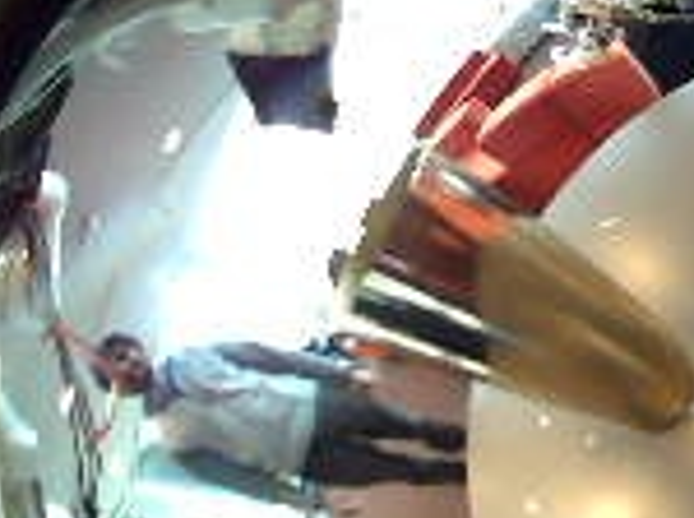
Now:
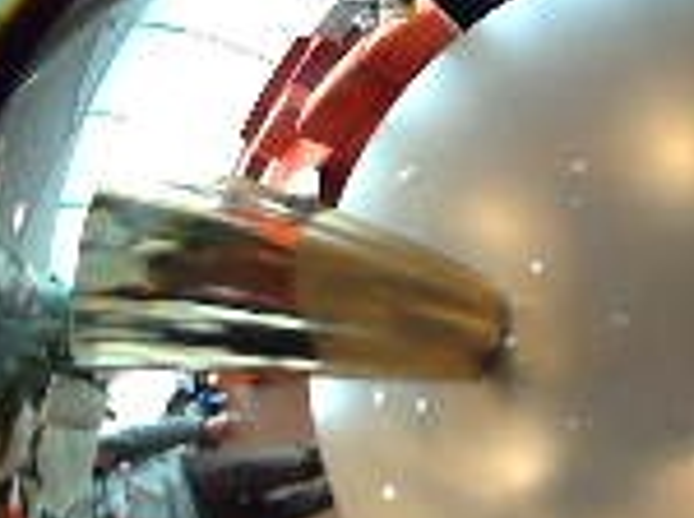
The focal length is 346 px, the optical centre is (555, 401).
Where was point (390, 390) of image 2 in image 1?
[559, 417]
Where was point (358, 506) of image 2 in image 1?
[494, 508]
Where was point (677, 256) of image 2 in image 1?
out of view
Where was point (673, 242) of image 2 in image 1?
out of view
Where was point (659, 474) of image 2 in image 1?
out of view
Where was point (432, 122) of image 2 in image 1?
[637, 179]
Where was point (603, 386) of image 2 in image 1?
out of view
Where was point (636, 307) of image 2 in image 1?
out of view
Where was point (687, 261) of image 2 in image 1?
out of view
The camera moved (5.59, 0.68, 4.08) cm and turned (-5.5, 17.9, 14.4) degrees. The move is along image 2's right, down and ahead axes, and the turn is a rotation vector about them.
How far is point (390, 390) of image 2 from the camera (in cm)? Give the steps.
In image 1: (559, 417)
Lens distortion: too large to triangulate
Depth ~ 35.7 cm
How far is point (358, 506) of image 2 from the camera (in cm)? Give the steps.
In image 1: (494, 508)
Lens distortion: too large to triangulate
Depth ~ 39.7 cm
